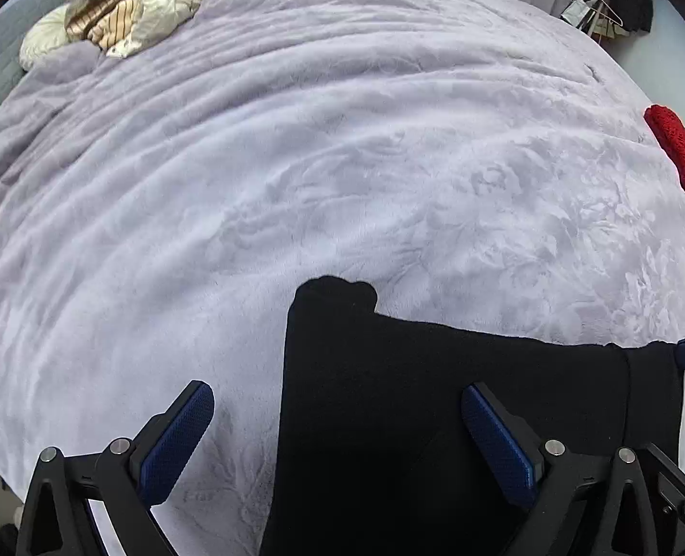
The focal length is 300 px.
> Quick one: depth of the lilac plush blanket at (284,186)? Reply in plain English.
0.176 metres.
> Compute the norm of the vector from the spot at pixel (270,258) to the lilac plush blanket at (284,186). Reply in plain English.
roughly 0.051 metres
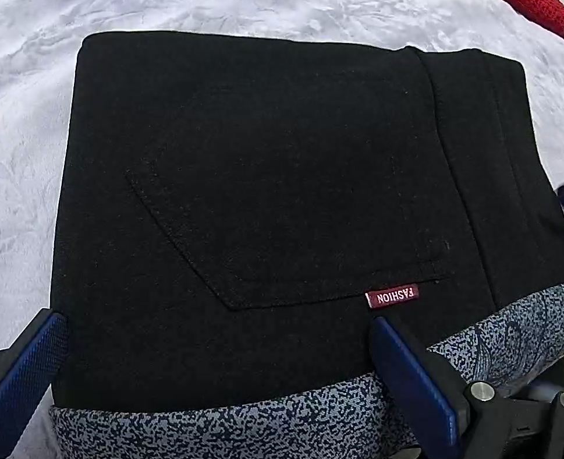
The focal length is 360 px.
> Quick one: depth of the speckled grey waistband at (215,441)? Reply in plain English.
0.091 metres.
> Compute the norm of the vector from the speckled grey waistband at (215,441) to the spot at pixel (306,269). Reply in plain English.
roughly 0.063 metres
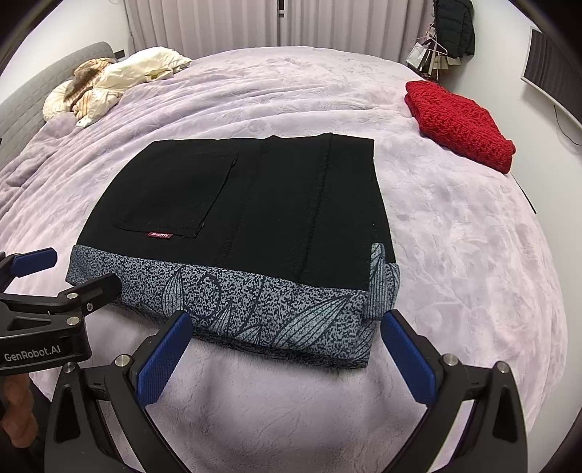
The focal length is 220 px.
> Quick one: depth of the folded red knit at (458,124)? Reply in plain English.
0.245 metres.
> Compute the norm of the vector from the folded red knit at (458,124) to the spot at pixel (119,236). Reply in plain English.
roughly 0.473 metres
